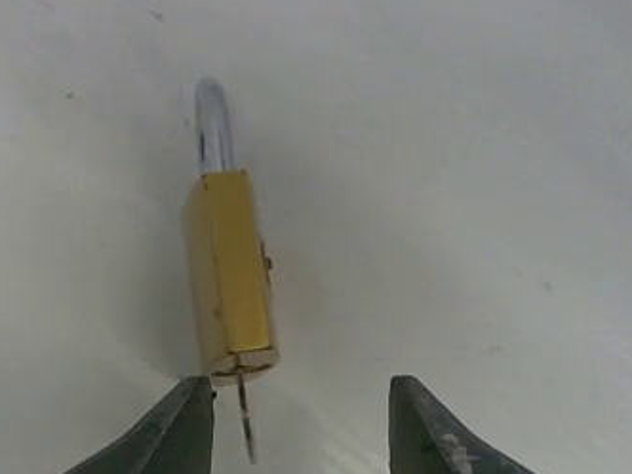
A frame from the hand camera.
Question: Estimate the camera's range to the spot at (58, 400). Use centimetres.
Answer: 18.1

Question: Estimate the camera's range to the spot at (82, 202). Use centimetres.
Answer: 19.8

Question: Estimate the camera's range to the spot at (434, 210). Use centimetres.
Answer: 21.6

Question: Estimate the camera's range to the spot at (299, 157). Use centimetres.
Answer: 21.4

